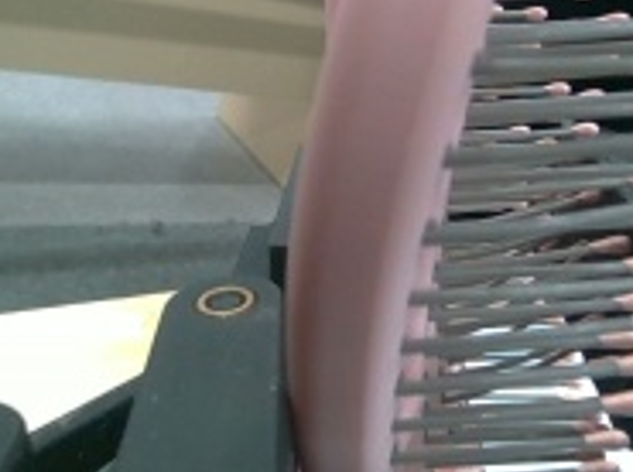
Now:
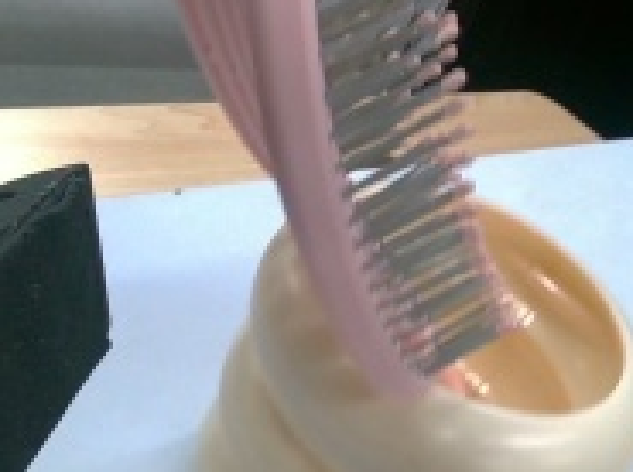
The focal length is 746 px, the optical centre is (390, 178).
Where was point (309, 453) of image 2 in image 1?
out of view
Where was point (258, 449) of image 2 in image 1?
out of view
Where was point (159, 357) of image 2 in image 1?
out of view
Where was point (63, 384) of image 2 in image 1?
on the gripper
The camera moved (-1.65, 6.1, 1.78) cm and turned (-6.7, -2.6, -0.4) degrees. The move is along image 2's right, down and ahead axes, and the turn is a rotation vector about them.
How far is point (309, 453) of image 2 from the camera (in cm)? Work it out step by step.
Same point in image 1: out of view, so can't triangulate
Depth ≈ 16.2 cm
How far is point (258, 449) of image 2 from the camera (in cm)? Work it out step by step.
Same point in image 1: out of view, so can't triangulate
Depth ≈ 17.2 cm
